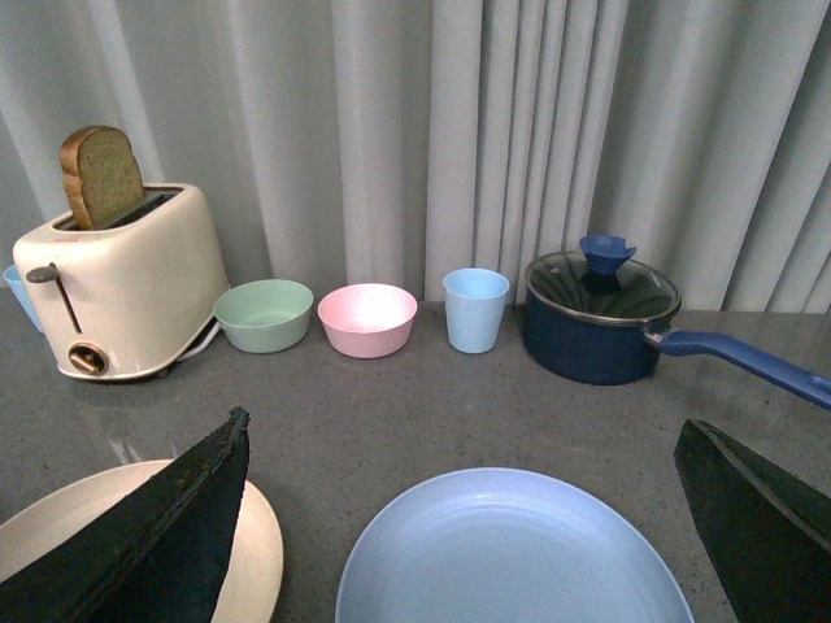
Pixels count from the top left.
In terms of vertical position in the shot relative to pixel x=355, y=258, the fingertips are further down.
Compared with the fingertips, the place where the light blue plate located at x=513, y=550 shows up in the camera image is lower.
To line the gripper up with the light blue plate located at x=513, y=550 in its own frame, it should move 6.3 centimetres to the right and 26.8 centimetres down.
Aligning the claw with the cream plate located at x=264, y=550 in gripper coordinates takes 11.2 centimetres to the left and 24.5 centimetres down.
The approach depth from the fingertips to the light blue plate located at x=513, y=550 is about 16.6 centimetres.
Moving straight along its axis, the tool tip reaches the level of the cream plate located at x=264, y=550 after 14.9 centimetres.
